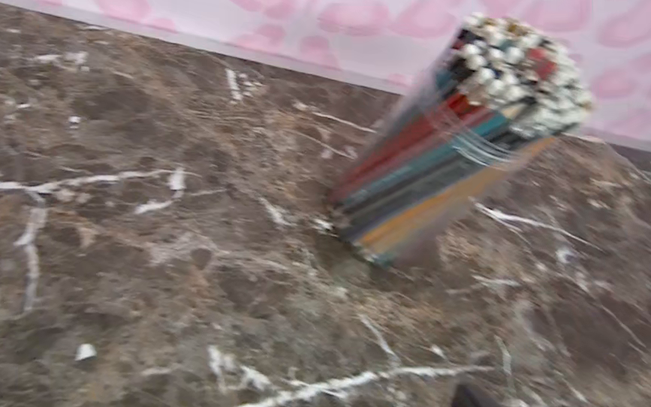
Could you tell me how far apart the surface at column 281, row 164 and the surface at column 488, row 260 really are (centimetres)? Best guess: 20.5 centimetres.
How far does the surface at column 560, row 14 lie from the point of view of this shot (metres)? Estimated at 0.602 metres.
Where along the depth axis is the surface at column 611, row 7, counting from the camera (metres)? The surface at column 611, row 7 sits about 0.608 metres away.
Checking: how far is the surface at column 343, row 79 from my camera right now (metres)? Somewhere near 0.561 metres.
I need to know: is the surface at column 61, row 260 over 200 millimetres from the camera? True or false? True
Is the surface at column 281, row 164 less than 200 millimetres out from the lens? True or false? False
